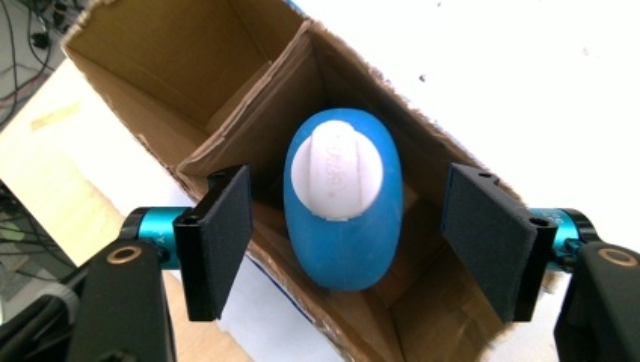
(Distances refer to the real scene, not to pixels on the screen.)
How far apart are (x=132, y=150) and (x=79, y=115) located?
8.1cm

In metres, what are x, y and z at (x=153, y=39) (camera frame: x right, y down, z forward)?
(-0.106, -0.089, 0.206)

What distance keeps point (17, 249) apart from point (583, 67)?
1.45 meters

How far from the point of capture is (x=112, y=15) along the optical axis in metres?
0.18

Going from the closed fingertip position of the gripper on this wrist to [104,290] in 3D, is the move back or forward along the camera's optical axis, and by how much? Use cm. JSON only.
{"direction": "back", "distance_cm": 5.6}

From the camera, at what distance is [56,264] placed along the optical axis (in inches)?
40.20

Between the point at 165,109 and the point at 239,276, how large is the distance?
165mm

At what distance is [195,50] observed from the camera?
0.774ft

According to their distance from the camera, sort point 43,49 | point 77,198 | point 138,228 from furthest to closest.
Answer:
point 43,49 → point 77,198 → point 138,228

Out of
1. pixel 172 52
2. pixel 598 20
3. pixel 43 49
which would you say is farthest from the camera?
pixel 43 49

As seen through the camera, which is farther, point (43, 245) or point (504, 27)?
point (43, 245)

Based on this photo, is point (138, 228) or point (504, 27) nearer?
point (138, 228)

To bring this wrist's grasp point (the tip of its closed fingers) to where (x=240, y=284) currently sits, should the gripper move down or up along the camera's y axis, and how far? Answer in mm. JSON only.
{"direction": "down", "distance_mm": 90}

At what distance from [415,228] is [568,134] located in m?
0.16

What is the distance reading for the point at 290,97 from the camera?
0.20 m

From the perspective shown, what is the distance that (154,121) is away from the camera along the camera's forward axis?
7.83 inches

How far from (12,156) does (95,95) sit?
0.386ft

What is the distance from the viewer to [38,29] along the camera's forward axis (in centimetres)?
111.8

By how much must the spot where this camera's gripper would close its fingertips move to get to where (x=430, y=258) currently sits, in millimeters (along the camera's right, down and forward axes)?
(85, 59, 167)

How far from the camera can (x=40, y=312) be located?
6.1 centimetres

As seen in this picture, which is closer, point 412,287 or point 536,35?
point 412,287

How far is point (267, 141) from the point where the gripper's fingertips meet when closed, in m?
0.12

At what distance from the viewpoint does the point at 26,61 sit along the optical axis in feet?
3.68

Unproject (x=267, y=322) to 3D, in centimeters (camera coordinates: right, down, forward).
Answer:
(-4.9, 13.1, 30.3)

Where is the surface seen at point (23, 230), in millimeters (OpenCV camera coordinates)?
(-949, 156, 1040)

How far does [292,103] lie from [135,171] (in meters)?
0.22

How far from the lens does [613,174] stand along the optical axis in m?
0.28
